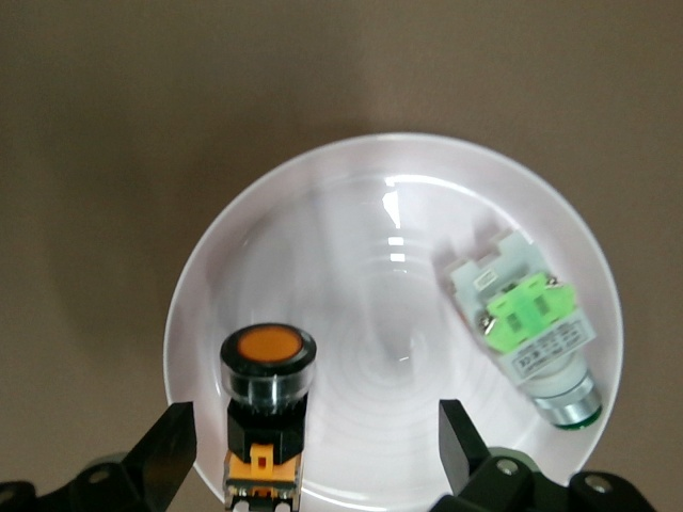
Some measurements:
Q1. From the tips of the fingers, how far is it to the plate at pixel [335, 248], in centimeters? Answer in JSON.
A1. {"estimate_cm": 6}

